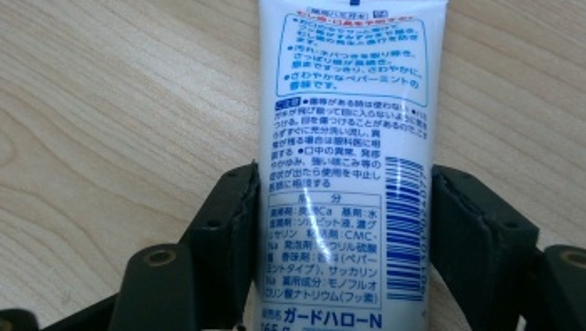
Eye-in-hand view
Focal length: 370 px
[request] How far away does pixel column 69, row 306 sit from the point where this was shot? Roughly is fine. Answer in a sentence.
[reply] Pixel column 69, row 306 sits about 11 cm away.
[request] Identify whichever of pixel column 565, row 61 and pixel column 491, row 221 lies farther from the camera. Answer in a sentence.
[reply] The farther one is pixel column 565, row 61.
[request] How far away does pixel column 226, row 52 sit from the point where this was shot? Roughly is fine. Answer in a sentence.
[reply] The depth is 12 cm.
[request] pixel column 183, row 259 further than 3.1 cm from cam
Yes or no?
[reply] yes
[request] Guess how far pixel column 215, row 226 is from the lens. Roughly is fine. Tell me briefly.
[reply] 7 cm.
